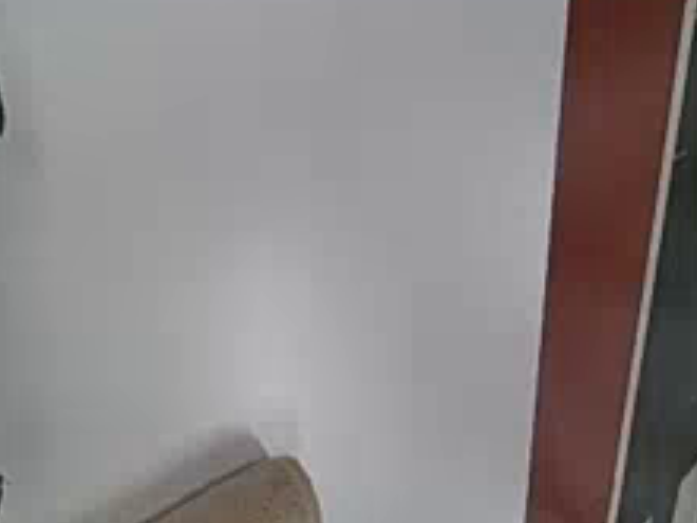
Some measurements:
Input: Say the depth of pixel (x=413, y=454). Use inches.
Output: 18.0
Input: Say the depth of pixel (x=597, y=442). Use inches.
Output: 119.7
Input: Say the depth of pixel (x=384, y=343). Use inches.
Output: 15.9
